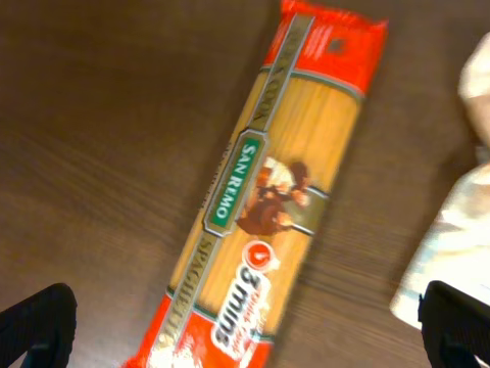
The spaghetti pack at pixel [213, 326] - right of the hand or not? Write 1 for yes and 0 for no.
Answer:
0
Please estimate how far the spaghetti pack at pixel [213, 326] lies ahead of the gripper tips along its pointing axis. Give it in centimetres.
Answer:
8
